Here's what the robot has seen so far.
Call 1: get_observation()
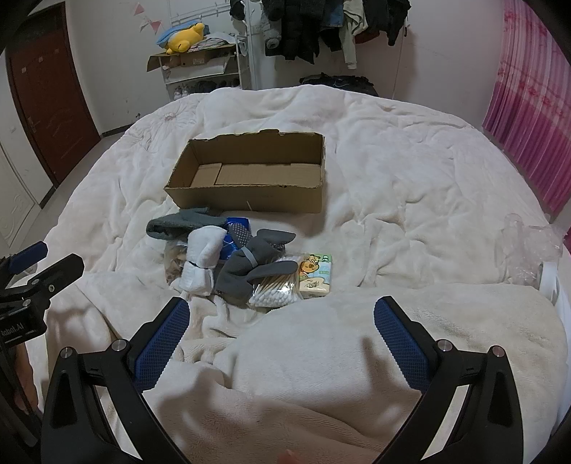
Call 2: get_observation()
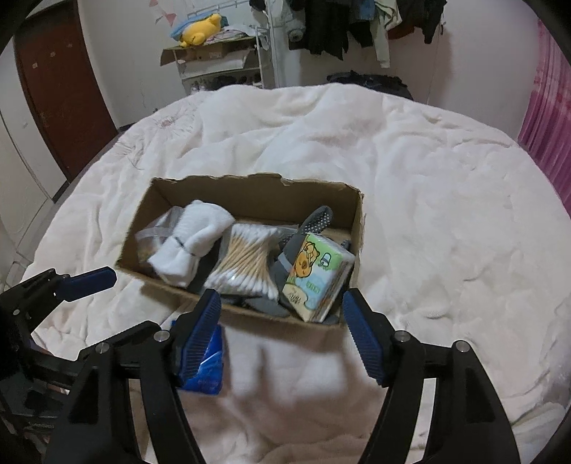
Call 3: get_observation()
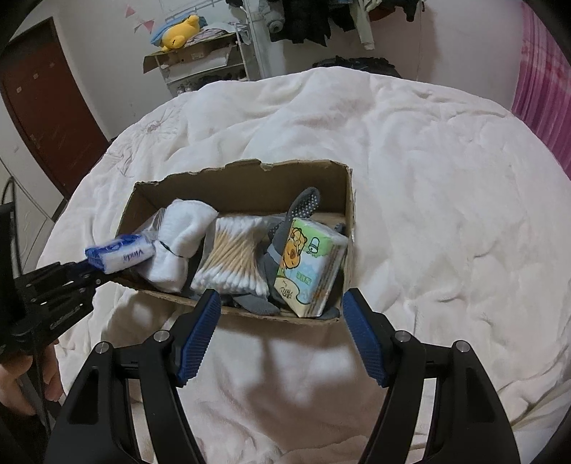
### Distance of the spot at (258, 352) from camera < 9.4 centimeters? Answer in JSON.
{"result": false}

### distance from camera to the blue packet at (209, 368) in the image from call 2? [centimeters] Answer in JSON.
{"result_cm": 16.7}

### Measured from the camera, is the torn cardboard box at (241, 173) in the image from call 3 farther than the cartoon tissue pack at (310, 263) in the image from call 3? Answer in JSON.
{"result": true}

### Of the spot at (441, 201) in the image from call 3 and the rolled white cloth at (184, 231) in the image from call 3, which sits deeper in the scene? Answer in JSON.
{"result": "spot at (441, 201) in the image from call 3"}

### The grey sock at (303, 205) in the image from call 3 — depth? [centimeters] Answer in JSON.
{"result_cm": 18.6}

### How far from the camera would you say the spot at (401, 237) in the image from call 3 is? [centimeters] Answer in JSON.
{"result_cm": 23.7}

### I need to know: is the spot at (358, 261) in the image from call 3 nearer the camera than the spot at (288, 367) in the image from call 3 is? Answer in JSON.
{"result": false}

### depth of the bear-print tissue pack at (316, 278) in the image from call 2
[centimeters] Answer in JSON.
{"result_cm": 16.4}

